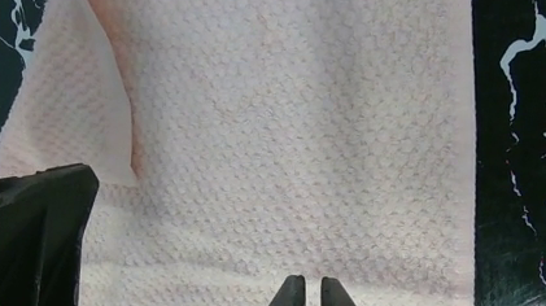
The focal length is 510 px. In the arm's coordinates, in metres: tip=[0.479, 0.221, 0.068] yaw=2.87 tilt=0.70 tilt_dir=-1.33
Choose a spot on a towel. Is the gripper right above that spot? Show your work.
Towel: at (256, 68)
Spot straight below the gripper: (367, 236)
Offset right in the picture ≈ -0.045 m
Offset up in the picture ≈ 0.063 m
Picture right, in the arm's axes = (cos(yaw), sin(yaw)) = (cos(2.87), sin(2.87)) = (-0.963, 0.268)
Picture up, in the arm's axes = (-sin(yaw), cos(yaw)) = (-0.268, -0.963)
Move = offset right * picture right + offset up * picture up = -0.045 * (-0.963, 0.268) + 0.063 * (-0.268, -0.963) = (0.026, -0.073) m
New position = tip + move = (0.479, 0.221) + (0.026, -0.073) = (0.505, 0.148) m
Length of the move = sqrt(0.026^2 + (-0.073)^2) = 0.077 m
Lined up (within 0.02 m)? 0.077 >= 0.02, so no
